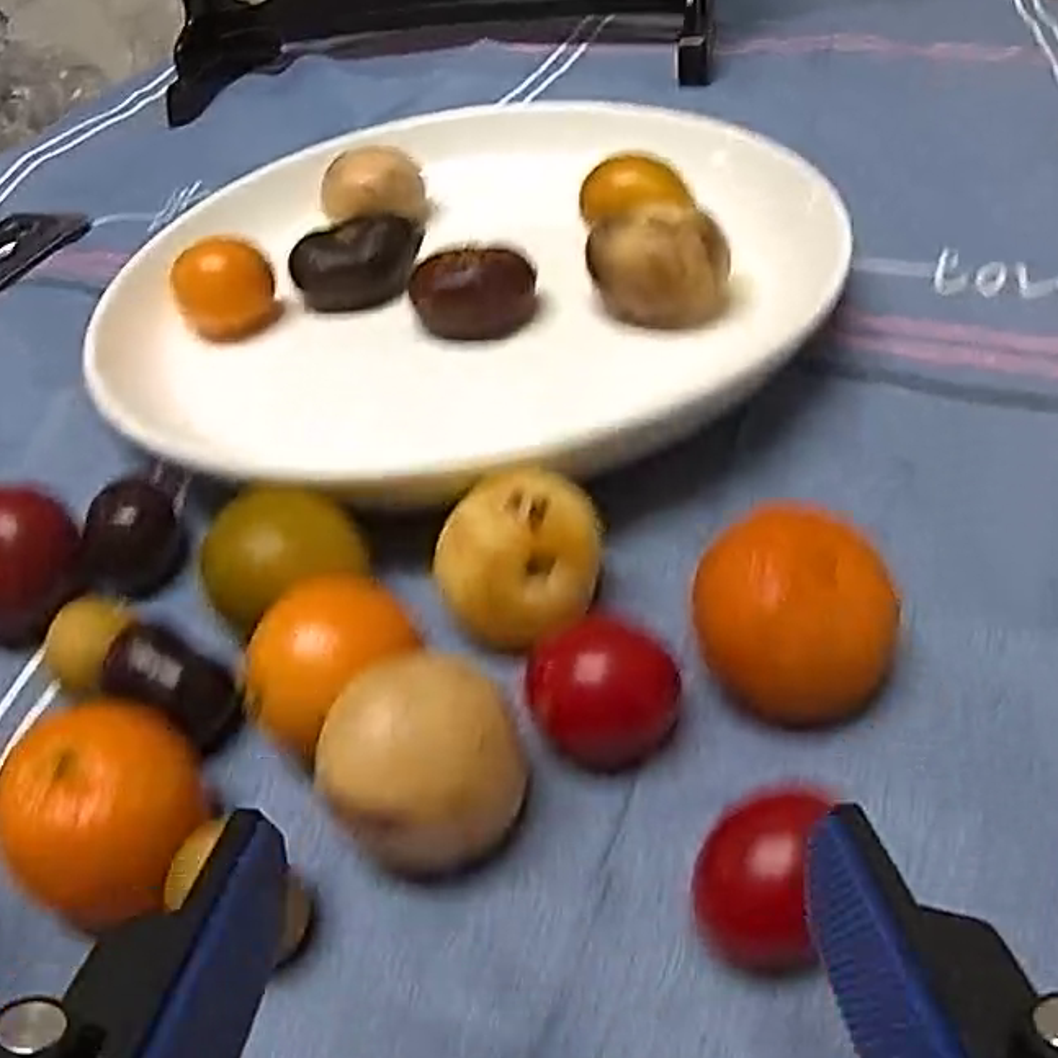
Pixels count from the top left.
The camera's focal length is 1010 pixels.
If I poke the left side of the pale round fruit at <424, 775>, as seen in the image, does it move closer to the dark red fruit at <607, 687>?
yes
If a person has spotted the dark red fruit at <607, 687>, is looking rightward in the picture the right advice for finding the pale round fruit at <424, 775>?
no
